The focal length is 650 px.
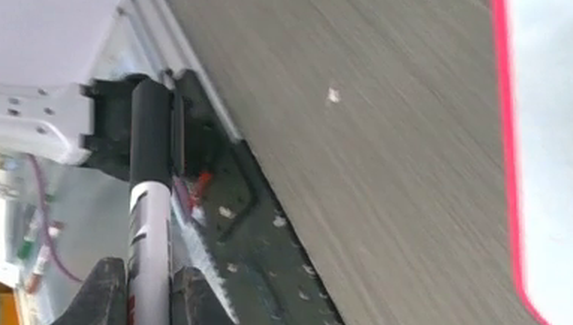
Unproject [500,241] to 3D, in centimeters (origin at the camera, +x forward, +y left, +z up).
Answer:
(42.7, -12.9, -5.0)

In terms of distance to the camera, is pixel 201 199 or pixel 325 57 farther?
pixel 201 199

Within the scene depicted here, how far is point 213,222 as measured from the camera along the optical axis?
642mm

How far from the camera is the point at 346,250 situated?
0.52 m

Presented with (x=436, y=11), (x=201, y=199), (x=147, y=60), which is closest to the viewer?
(x=436, y=11)

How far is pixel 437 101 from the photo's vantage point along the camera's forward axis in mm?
475

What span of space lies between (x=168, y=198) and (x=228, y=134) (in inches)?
19.33

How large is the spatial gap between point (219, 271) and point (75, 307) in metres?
0.53

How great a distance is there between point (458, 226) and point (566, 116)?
20.3 centimetres

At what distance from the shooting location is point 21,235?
102.1 cm

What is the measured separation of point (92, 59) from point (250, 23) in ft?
1.17

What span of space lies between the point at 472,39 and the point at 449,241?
0.442 feet

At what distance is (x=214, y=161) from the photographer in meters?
0.65

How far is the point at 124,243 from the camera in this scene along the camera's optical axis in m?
0.78

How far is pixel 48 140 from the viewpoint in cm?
52.1

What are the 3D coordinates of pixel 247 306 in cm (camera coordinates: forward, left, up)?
(59.2, 3.7, -13.2)

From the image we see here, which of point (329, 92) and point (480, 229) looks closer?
point (480, 229)

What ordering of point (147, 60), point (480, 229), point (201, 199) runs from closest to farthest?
point (480, 229) → point (201, 199) → point (147, 60)

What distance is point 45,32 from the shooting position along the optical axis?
0.85 metres

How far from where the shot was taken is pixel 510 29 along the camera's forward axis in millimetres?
250

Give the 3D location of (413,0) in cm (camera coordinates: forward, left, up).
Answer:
(50.1, -8.9, 11.7)

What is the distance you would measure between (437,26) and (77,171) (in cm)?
60.4

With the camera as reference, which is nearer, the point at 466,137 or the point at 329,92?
the point at 466,137
